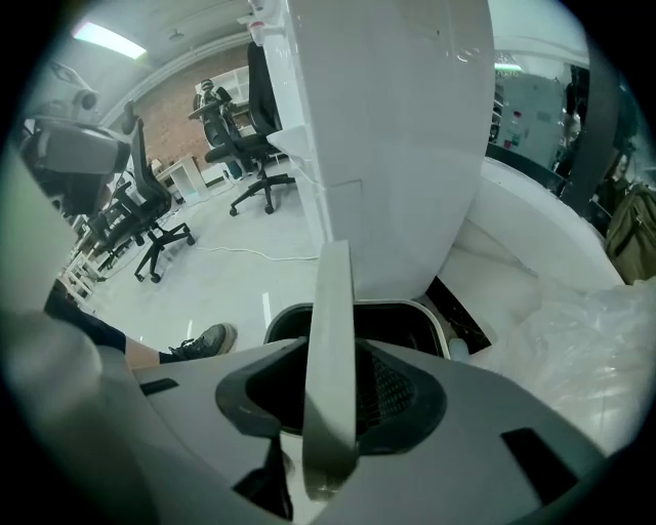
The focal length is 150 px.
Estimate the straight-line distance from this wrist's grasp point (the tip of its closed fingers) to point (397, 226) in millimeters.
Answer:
171

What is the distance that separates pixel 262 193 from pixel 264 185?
29.5 cm

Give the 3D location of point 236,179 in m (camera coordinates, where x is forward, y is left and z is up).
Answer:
(2.005, 1.465, 1.301)

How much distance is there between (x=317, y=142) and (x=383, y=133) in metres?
0.063

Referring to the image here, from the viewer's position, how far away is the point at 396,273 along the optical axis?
0.940 ft

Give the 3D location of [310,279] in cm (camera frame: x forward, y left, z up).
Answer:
(60.4, 8.2, -6.1)

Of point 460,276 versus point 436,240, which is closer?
point 436,240

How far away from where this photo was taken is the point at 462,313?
0.323m

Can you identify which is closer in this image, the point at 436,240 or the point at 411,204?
the point at 411,204

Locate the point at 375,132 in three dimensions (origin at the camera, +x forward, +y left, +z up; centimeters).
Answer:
(11.1, -4.0, 11.7)

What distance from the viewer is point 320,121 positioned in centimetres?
9.7

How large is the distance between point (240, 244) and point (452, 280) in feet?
3.270

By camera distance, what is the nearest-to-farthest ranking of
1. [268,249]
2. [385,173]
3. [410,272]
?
[385,173] < [410,272] < [268,249]

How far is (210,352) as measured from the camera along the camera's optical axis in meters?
0.378

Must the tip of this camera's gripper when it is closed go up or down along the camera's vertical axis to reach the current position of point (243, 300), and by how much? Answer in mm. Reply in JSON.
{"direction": "down", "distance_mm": 99}

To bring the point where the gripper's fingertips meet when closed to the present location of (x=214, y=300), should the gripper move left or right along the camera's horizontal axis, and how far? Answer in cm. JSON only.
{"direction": "left", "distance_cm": 51.6}

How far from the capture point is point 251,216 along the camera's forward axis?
1.043 meters

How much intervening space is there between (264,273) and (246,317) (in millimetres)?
211

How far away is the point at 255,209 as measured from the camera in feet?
3.653

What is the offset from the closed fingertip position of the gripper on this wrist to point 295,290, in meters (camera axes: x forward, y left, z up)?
(0.471, 0.128, -0.050)

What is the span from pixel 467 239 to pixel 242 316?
73.0 cm

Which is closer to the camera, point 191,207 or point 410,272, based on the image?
point 410,272

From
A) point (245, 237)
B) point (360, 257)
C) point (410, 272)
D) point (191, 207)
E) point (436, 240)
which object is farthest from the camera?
point (191, 207)

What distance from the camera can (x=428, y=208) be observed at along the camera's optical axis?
0.195 meters

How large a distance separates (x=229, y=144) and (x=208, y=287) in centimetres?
85.1

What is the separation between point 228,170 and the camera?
6.933 ft

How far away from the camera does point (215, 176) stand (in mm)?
2340
